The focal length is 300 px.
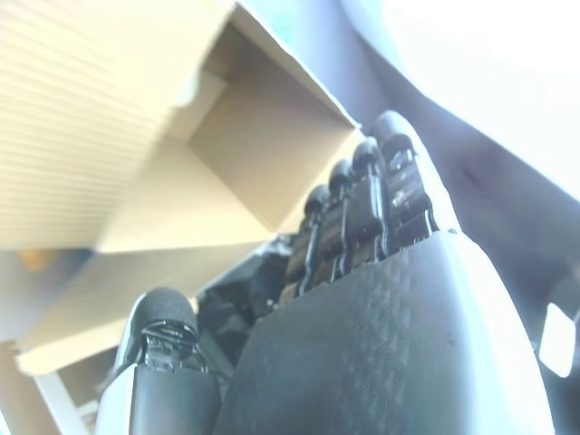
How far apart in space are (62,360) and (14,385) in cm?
48.9

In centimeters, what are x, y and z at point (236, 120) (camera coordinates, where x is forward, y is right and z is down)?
(33.4, -8.2, -12.3)

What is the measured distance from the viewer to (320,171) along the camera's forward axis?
0.979 feet

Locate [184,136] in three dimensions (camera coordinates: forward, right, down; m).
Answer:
(0.355, -0.149, -0.113)

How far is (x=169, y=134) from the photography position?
1.125 feet

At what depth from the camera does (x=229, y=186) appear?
1.106 feet

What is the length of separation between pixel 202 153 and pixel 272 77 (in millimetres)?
118

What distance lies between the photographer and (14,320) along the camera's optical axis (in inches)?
14.64

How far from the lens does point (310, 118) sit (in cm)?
29.9

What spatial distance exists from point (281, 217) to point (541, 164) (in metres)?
0.320

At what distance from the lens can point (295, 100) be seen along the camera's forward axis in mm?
304

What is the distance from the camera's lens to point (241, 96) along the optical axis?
33.0 cm

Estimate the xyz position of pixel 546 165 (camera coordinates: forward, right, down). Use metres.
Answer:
(0.355, 0.283, -0.079)

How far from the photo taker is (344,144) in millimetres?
289

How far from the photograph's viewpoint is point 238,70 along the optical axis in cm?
32.8
